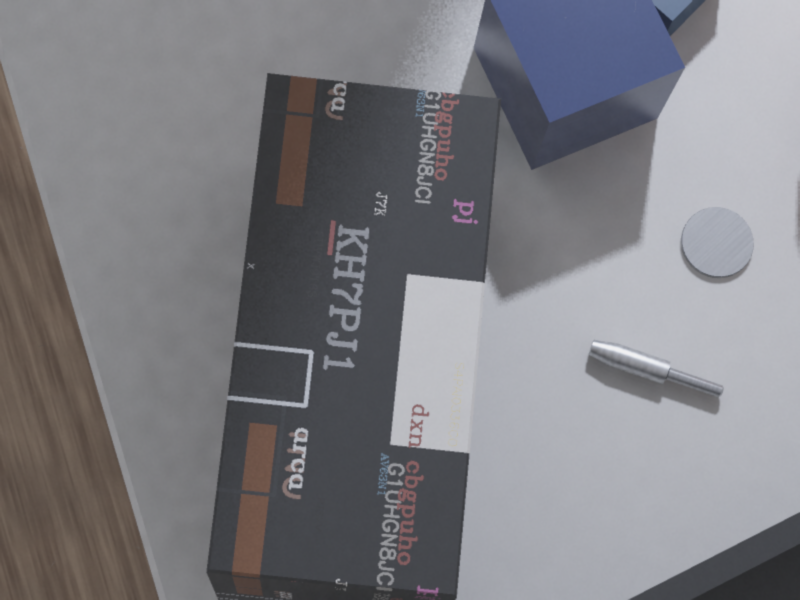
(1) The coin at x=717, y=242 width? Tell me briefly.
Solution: Roughly 0.023 meters.
